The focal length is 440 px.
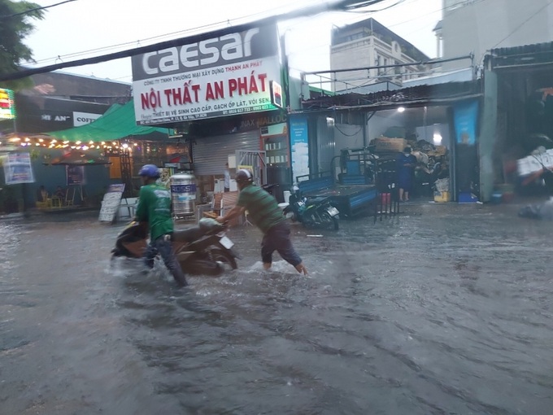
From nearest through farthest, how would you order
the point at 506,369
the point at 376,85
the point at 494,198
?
the point at 506,369 → the point at 494,198 → the point at 376,85

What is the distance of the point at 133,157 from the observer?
23.0m

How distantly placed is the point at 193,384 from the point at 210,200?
1247 centimetres

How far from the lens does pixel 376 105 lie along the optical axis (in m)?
13.8

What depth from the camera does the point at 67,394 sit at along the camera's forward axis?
126 inches

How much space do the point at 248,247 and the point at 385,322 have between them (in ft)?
16.4

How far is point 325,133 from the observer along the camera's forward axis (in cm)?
1617

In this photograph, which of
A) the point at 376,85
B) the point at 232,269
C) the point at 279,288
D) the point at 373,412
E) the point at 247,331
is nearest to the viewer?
the point at 373,412

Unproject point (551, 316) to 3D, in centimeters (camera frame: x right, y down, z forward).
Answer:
(279, 110, 447)

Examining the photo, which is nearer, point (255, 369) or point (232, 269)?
point (255, 369)

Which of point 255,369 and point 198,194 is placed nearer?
point 255,369

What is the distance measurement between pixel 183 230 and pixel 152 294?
1.12 m

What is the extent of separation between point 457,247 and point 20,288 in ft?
24.0

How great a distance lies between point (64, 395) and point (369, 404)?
218 centimetres

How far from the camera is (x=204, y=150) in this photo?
17.2m

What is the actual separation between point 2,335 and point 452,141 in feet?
46.2

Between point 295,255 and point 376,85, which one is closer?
point 295,255

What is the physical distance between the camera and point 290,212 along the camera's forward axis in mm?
12195

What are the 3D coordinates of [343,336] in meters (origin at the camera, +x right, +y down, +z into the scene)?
(0.63, 1.21, 4.12)

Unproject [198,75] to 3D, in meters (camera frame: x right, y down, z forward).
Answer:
(-2.65, -4.51, 15.04)

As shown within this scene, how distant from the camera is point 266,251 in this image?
20.8ft

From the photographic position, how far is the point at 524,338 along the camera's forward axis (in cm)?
396

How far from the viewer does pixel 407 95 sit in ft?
45.6
